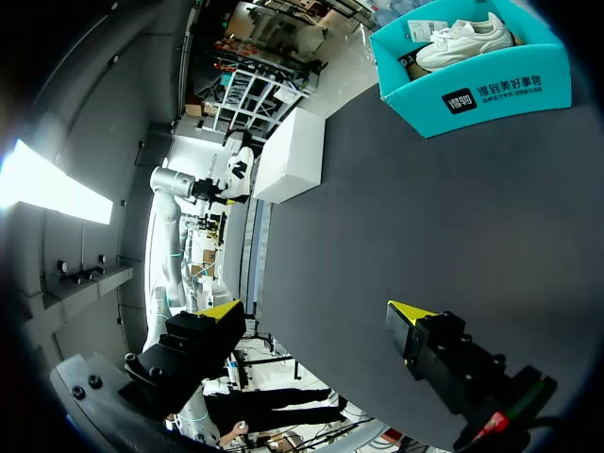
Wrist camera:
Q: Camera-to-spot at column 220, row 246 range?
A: The depth is 12.4 feet.
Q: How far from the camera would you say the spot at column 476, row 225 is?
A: 0.9 feet or so.
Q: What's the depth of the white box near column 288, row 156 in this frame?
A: 2.1 feet.
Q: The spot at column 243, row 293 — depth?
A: 4.7 feet.
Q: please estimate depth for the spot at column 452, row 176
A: I'd estimate 1.0 feet.
